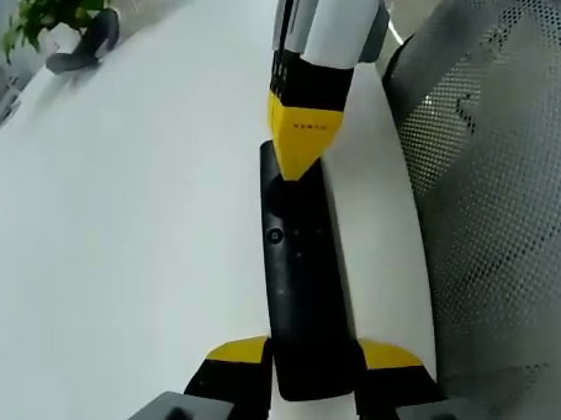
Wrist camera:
**In this picture, how far from the camera is the broad white desk at (x=118, y=264) in cm? Answer in a sentence.**
The camera's distance to the broad white desk at (x=118, y=264) comes out to 15.9 cm.

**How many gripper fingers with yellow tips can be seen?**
three

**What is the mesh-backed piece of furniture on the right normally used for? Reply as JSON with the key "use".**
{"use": "sitting on"}

**How far from pixel (x=250, y=127) is the broad white desk at (x=118, y=264) in cm? Answer in a sentence.**
The distance separating the broad white desk at (x=118, y=264) and pixel (x=250, y=127) is roughly 14.1 cm.

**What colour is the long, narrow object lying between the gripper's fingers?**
black

**Distance from camera to pixel (x=190, y=253): does it exceed 7 cm?**
Yes

